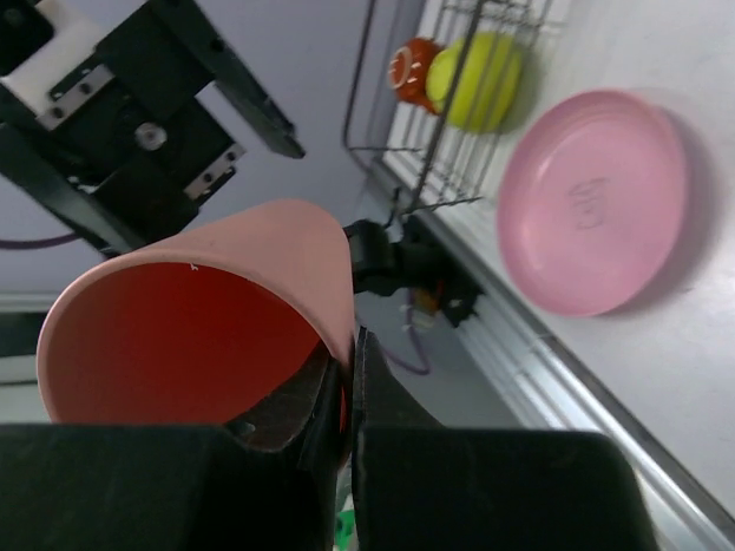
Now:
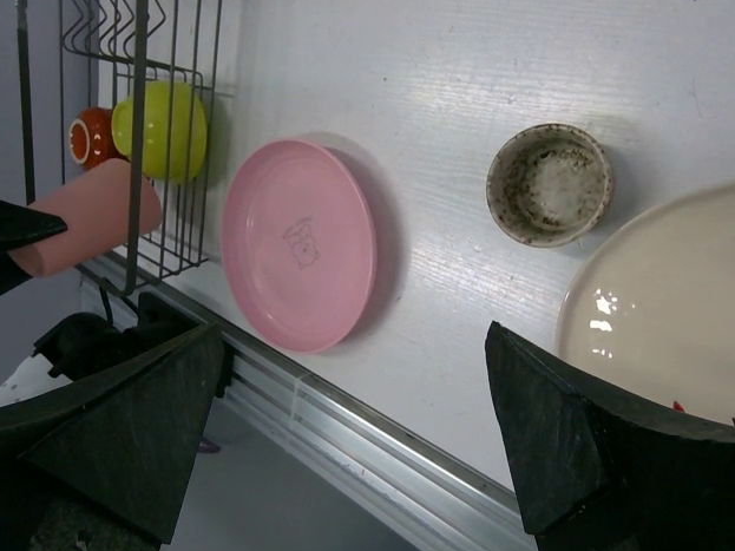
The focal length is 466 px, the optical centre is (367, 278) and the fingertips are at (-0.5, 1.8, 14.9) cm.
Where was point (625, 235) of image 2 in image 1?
out of view
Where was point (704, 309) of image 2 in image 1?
out of view
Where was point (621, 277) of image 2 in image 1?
out of view
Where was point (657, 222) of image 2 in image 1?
out of view
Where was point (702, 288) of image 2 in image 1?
out of view
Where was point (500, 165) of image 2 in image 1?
out of view
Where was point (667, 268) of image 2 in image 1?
out of view
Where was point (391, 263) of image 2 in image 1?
[690, 249]
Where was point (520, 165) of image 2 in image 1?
out of view
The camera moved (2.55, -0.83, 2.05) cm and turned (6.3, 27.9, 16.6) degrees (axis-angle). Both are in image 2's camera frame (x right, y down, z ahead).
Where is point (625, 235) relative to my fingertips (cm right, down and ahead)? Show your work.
Match in image 1: out of view, so can't triangulate
Depth ≈ 27.9 cm
Right of the camera ≈ 15.6 cm
Down from the camera ≈ -2.6 cm
From the fingertips = (right, down, depth) − fingertips = (15.6, -2.6, 27.9) − (-0.5, 1.8, 14.9) = (16.1, -4.4, 13.0) cm
Between the fingers? no
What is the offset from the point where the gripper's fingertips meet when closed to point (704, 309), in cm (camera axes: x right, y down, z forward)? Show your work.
Match in image 1: out of view, so can't triangulate
Depth ≈ 26.2 cm
Right of the camera ≈ 19.3 cm
Down from the camera ≈ 1.8 cm
From the fingertips = (right, down, depth) − fingertips = (19.3, 1.8, 26.2) − (-0.5, 1.8, 14.9) = (19.8, 0.0, 11.3) cm
Between the fingers? no
